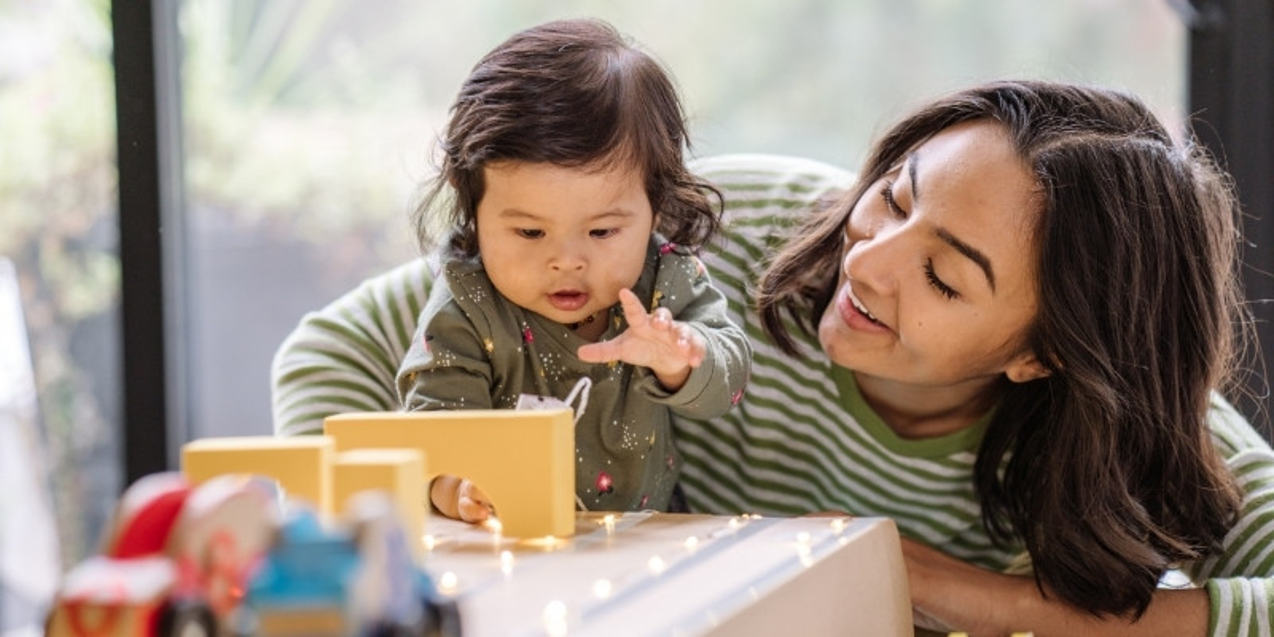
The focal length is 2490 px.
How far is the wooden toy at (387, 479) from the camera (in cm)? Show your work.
Edges: (415, 450), (416, 553)
True span ≈ 4.9 cm
Span in pixels = √((416 - 415)² + (553 - 450)²) = 103 px
Distance = focal length × true span / span in pixels = 2490 × 4.9 / 103 = 118.5 cm
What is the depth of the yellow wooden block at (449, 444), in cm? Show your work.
Edges: (324, 434), (574, 431)
True span ≈ 13.8 cm
Span in pixels = √((574 - 324)² + (434 - 431)²) = 250 px
Distance = focal length × true span / span in pixels = 2490 × 13.8 / 250 = 137.4 cm
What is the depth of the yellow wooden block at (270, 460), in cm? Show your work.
Edges: (181, 470), (332, 475)
True span ≈ 7.5 cm
Span in pixels = √((332 - 181)² + (475 - 470)²) = 151 px
Distance = focal length × true span / span in pixels = 2490 × 7.5 / 151 = 123.7 cm
